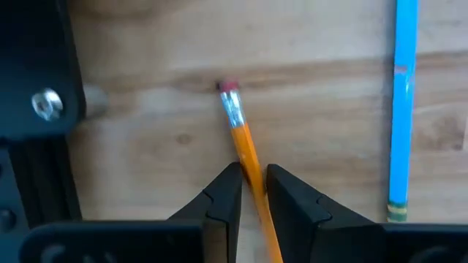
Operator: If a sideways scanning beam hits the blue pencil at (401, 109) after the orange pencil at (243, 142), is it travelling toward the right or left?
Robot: right
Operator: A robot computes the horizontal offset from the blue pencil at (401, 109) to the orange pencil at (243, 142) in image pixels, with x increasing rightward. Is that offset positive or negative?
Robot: negative
